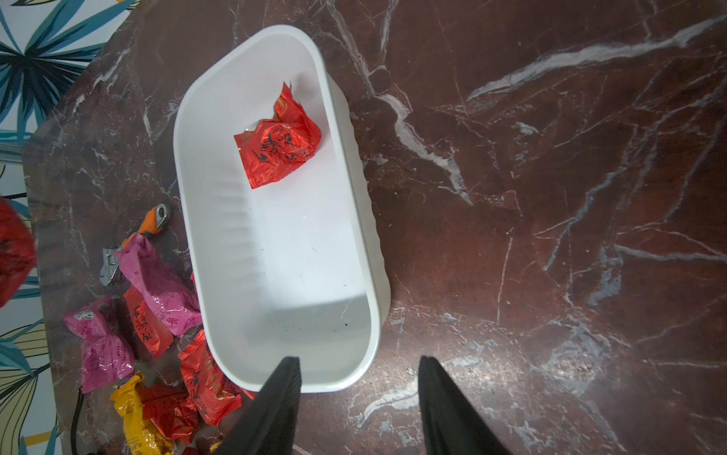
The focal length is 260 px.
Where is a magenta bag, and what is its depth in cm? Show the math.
Position in the image: (107, 353)
Endpoints: (83, 307), (111, 382)
Size in pixels = √((111 - 83)² + (382 - 307)²) = 80 px
Actual size ≈ 10.8 cm
Depth = focal length × actual size / size in pixels = 260 × 10.8 / 80 = 35.1 cm
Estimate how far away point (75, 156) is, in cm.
45.7
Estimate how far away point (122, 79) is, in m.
0.388
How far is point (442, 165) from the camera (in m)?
0.201
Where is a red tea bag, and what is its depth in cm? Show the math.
Position in the image: (284, 141)
Endpoints: (242, 160), (306, 114)
Size in pixels = √((306 - 242)² + (160 - 114)²) = 79 px
Actual size ≈ 7.0 cm
Depth = focal length × actual size / size in pixels = 260 × 7.0 / 79 = 23.0 cm
